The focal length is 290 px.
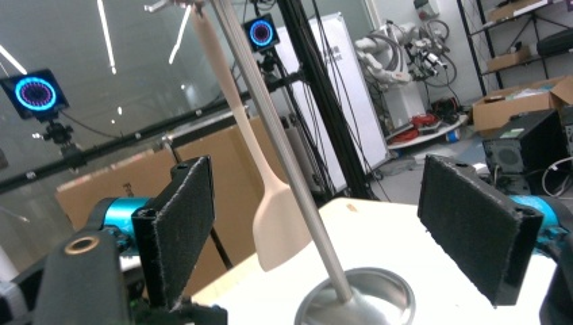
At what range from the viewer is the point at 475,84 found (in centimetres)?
291.6

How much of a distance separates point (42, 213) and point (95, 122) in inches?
29.66

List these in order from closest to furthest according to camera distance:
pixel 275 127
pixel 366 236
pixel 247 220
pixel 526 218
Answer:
pixel 526 218
pixel 275 127
pixel 366 236
pixel 247 220

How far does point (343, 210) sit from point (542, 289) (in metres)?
0.406

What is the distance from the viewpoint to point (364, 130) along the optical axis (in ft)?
8.327

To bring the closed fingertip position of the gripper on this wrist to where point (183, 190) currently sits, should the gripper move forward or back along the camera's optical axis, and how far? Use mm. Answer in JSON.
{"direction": "back", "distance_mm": 34}

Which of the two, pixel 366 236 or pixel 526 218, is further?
pixel 366 236

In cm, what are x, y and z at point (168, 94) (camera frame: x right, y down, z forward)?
(-103.4, -58.8, 255.2)

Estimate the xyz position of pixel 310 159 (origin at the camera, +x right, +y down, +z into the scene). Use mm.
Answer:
(182, -20, 2308)

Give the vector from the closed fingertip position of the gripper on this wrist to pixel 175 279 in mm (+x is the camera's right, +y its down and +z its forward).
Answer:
(-37, 23, -39)

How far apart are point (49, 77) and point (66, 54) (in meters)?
1.686

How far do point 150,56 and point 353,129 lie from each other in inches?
71.85

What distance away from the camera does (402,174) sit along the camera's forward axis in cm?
243.0

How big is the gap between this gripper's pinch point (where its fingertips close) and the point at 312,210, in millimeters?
215

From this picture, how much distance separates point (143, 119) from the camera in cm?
245.6

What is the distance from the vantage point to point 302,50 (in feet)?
4.603

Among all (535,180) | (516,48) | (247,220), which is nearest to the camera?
(535,180)

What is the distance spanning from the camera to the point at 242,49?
282 millimetres

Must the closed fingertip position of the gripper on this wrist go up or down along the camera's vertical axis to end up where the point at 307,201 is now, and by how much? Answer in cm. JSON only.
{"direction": "down", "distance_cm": 3.6}

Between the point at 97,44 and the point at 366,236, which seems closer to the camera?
the point at 366,236

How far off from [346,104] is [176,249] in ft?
8.016

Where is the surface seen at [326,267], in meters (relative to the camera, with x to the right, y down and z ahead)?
(0.047, 0.125, 0.347)

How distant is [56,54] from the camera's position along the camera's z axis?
2163 millimetres

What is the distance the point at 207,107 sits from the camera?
1.223 metres

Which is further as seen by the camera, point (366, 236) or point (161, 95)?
point (161, 95)

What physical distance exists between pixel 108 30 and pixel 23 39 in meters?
0.545

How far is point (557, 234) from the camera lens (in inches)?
2.57
